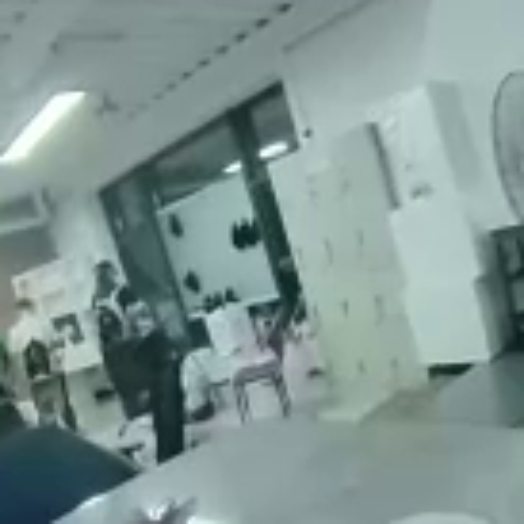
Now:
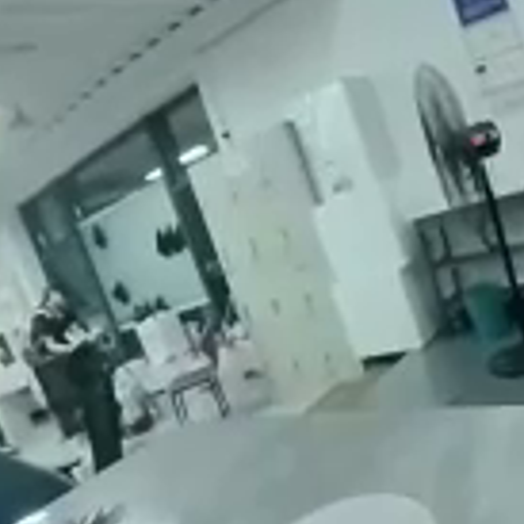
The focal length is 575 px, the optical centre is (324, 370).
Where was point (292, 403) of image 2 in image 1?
[354, 406]
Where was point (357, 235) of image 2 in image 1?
[433, 242]
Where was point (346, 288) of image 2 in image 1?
[417, 295]
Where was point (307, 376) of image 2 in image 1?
[371, 380]
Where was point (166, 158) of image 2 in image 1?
[246, 153]
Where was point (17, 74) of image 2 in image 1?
[106, 61]
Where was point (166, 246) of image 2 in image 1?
[241, 239]
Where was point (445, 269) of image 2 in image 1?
[520, 283]
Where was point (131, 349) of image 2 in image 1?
[199, 339]
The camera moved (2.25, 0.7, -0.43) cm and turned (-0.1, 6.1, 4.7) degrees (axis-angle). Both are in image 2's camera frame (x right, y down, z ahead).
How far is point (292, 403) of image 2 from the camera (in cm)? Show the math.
In image 1: (354, 406)
Lens distortion: small
Without the rotation = (354, 406) rotated by (0.1, -6.1, -4.7) degrees = (296, 405)
Shift in x = 296 - 292 = 4 px, too small to triangulate
Depth ≈ 393.1 cm
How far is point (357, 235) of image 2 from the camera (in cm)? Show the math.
In image 1: (433, 242)
Lens distortion: small
Without the rotation = (433, 242) rotated by (0.1, -6.1, -4.7) degrees = (360, 237)
Shift in x = 360 - 357 = 3 px, too small to triangulate
Depth ≈ 334.8 cm
